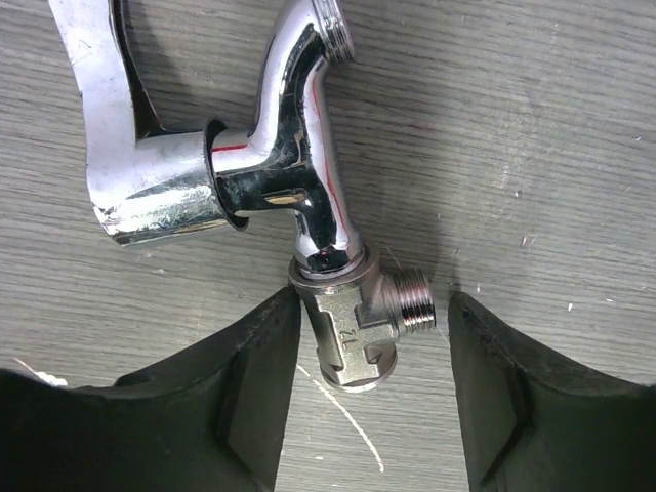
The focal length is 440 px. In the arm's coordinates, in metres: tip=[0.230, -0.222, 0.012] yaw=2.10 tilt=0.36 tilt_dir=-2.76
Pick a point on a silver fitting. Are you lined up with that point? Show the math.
Silver fitting: at (370, 306)
Going straight down, the gripper lands at: (370, 301)
Offset right in the image ≈ 0.000 m
Offset up in the image ≈ 0.013 m
Image right, in the arm's axes = (cos(yaw), sin(yaw)) = (cos(2.10), sin(2.10)) = (-0.505, 0.863)
Image up, in the arm's axes = (-sin(yaw), cos(yaw)) = (-0.863, -0.505)
Move = offset right × image right + offset up × image up = 0.000 × (-0.505, 0.863) + 0.013 × (-0.863, -0.505) = (-0.011, -0.007) m
Target = tip + move = (0.230, -0.222) + (-0.011, -0.007) = (0.219, -0.229) m
Length of the move = √((-0.011)² + (-0.007)²) = 0.013 m
Lined up (within 0.02 m)? 0.013 < 0.02, so yes
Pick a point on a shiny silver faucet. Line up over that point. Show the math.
Shiny silver faucet: at (180, 181)
Going straight down, the gripper lands at: (370, 301)
Offset right in the image ≈ -0.044 m
Offset up in the image ≈ 0.052 m
Image right, in the arm's axes = (cos(yaw), sin(yaw)) = (cos(2.10), sin(2.10)) = (-0.505, 0.863)
Image up, in the arm's axes = (-sin(yaw), cos(yaw)) = (-0.863, -0.505)
Move = offset right × image right + offset up × image up = -0.044 × (-0.505, 0.863) + 0.052 × (-0.863, -0.505) = (-0.023, -0.064) m
Target = tip + move = (0.230, -0.222) + (-0.023, -0.064) = (0.207, -0.286) m
Length of the move = √((-0.023)² + (-0.064)²) = 0.068 m
Lined up to begin with (within 0.02 m)? 0.068 ≥ 0.02, so no
